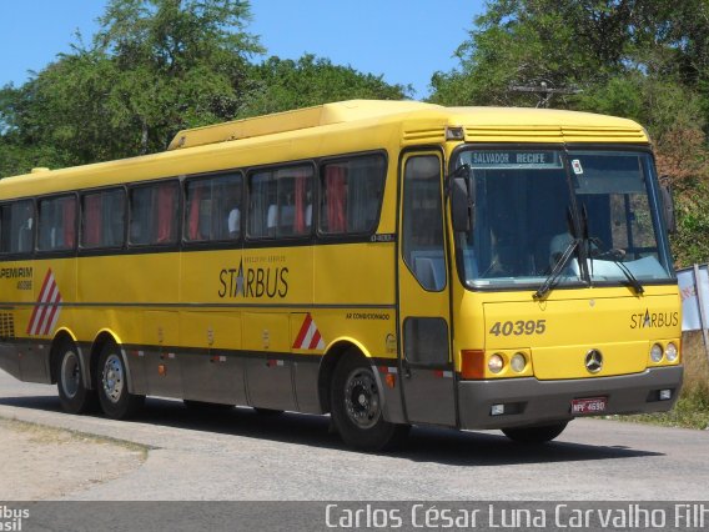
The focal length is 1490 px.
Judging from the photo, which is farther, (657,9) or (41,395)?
(657,9)

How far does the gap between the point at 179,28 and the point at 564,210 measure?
27.6m

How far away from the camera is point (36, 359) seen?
21.2 meters

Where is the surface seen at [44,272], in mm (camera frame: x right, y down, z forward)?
(-4425, 98, 21172)

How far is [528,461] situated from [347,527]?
410 cm

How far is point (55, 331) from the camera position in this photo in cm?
2075

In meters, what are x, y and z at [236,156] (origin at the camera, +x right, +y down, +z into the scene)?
(-1.34, -1.24, 16.85)

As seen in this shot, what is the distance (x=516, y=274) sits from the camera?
13188 mm

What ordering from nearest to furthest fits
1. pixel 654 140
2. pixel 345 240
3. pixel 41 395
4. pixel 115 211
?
pixel 345 240 → pixel 115 211 → pixel 41 395 → pixel 654 140

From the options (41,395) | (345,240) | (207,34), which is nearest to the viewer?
(345,240)

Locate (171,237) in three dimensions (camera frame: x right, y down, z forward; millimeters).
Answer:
(-2215, -340, 17993)

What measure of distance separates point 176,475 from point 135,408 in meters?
6.74

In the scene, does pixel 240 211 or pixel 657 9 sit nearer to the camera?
pixel 240 211

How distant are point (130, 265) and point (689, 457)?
8.12 m

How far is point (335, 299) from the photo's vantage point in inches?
583

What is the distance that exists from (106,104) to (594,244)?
27.1 m

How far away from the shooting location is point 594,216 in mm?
13720

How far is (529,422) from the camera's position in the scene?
13.2m

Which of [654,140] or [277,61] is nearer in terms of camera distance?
[654,140]

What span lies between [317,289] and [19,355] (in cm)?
812

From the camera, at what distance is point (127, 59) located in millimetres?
40154

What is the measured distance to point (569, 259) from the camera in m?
13.5

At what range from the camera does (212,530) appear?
9920 mm
